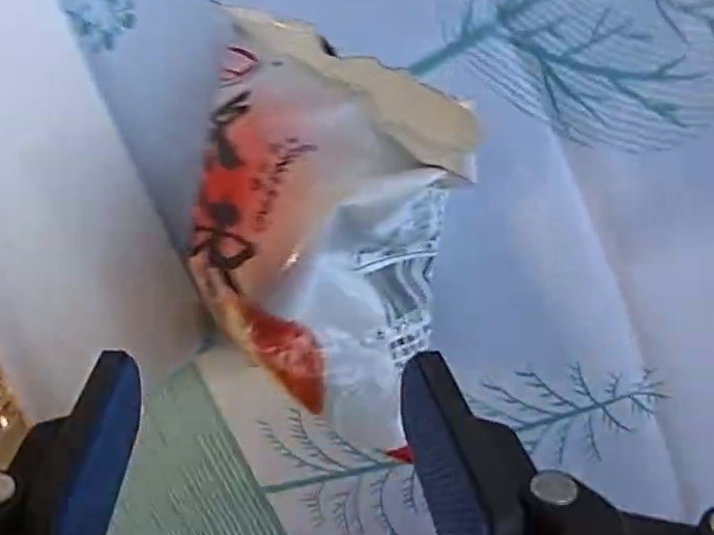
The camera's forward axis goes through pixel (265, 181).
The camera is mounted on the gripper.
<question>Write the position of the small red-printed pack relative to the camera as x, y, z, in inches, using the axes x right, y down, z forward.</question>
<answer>(0.5, -0.3, 4.8)</answer>
